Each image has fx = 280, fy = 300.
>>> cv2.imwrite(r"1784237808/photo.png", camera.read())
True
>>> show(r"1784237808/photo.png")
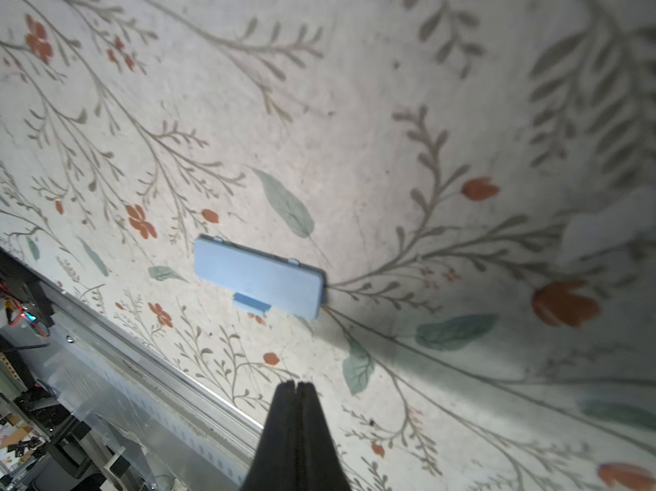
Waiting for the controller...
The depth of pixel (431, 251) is 3.1 inches.
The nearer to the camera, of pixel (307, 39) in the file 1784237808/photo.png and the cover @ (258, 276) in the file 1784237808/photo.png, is pixel (307, 39) in the file 1784237808/photo.png.
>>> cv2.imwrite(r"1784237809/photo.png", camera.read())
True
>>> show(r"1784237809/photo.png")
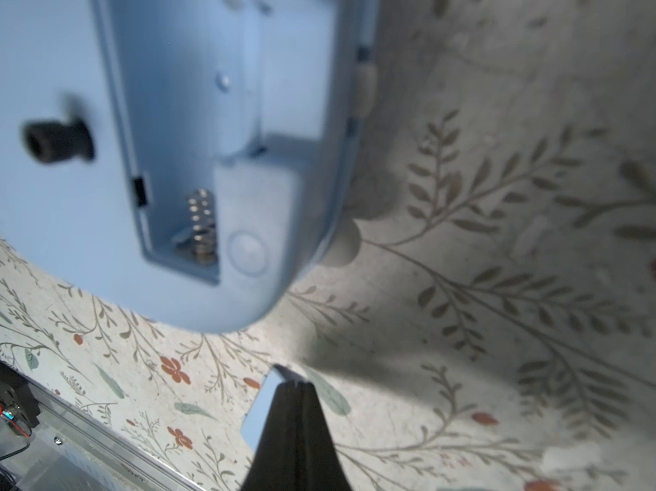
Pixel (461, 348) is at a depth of 3.4 inches.
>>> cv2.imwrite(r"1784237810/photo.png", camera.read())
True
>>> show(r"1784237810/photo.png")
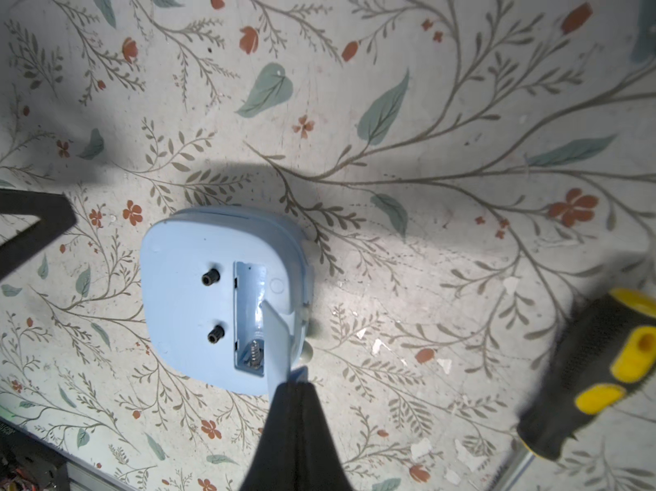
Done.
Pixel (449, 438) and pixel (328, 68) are 8.1 inches apart.
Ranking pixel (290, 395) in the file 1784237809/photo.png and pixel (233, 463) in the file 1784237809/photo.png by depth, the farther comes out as pixel (233, 463) in the file 1784237809/photo.png.
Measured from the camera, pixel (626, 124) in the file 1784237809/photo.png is 2.2 inches away.
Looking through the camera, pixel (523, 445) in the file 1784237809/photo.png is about 3.7 inches away.
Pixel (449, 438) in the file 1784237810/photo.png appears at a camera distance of 7.0 inches.
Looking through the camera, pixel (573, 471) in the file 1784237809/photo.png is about 3.7 inches away.
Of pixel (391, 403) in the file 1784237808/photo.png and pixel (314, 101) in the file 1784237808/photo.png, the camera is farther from pixel (391, 403) in the file 1784237808/photo.png.
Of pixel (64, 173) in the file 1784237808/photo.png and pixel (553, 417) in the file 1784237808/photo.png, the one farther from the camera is pixel (64, 173) in the file 1784237808/photo.png.
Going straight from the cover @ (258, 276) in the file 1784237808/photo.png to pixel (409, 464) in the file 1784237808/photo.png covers 4.2 inches.
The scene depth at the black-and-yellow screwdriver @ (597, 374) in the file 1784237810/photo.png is 5.0 inches.
